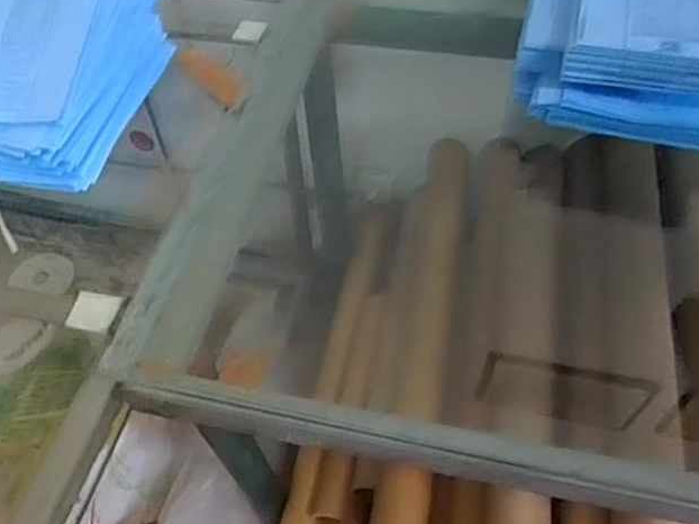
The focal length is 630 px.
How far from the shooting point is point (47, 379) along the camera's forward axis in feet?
3.76

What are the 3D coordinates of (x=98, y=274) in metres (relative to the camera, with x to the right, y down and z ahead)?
(-0.793, 0.041, 1.975)

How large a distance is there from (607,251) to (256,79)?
0.64 m

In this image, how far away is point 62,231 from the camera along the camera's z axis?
200.0 centimetres

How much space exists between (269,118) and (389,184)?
2.211 ft

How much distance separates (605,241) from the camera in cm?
109.5

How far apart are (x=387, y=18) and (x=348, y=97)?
13.12 inches

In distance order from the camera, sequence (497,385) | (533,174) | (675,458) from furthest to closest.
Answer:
1. (533,174)
2. (497,385)
3. (675,458)

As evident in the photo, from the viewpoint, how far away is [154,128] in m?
1.56

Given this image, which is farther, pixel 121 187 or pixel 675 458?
pixel 121 187

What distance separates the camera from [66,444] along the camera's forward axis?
2.117 ft

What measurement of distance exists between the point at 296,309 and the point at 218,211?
902 mm

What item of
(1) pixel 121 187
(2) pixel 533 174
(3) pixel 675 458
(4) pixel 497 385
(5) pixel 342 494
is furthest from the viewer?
(1) pixel 121 187

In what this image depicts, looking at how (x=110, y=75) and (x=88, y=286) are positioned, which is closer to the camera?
(x=110, y=75)

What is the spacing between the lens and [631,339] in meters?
0.97

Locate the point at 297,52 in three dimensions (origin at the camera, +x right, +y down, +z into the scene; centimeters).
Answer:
(-7.8, -30.8, 94.1)

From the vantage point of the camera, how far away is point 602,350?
3.250ft

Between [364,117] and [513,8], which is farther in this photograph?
[364,117]

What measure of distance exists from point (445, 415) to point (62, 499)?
1.927 feet

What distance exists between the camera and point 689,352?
0.95 m

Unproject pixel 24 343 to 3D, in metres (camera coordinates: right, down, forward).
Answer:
(-0.527, 0.132, 1.006)

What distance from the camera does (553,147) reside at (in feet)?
4.42

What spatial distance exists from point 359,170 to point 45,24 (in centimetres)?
77.6
